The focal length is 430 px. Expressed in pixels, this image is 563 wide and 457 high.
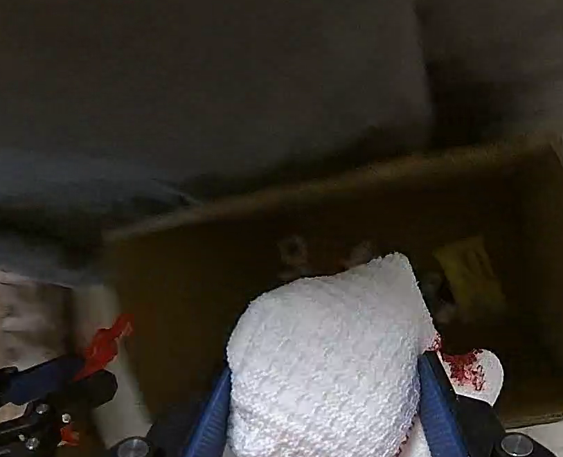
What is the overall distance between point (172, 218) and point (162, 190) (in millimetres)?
27

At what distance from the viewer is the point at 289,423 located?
10.4 cm

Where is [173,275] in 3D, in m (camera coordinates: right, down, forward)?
(-0.116, 0.049, 0.443)

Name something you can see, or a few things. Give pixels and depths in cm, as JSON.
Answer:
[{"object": "white sock", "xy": [323, 392], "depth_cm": 10.7}]

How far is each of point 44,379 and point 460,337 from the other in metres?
0.53

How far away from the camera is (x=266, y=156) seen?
0.31m

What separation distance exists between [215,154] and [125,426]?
826mm

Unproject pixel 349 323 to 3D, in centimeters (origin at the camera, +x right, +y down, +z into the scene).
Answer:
(1.9, 2.7, 11.6)

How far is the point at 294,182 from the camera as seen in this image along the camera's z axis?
1.251 feet

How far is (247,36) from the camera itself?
0.18m

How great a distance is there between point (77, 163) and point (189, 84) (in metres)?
0.12

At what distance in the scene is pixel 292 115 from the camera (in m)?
0.26

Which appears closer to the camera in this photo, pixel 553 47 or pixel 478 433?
pixel 478 433

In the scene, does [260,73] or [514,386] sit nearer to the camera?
[260,73]

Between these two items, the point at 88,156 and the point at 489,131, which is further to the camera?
the point at 489,131

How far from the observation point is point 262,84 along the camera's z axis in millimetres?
217

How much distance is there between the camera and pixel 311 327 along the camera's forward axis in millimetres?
116

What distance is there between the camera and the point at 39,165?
0.859ft
